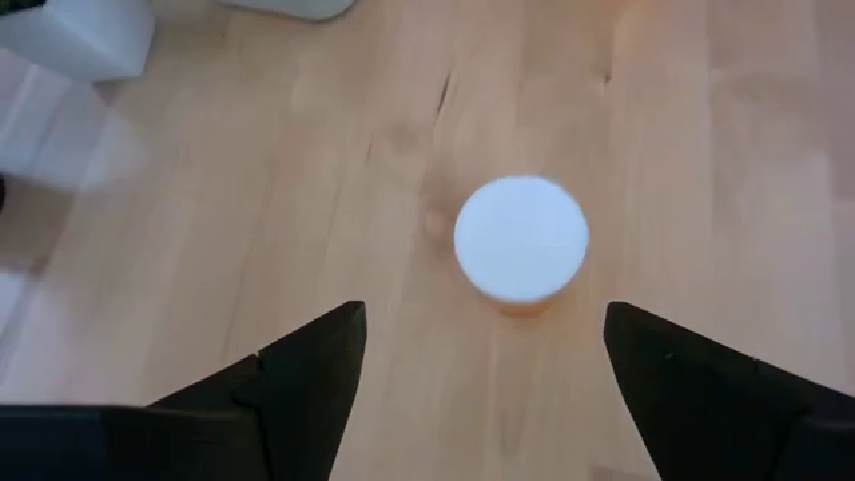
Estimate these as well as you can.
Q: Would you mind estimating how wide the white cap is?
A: ~4.2 centimeters
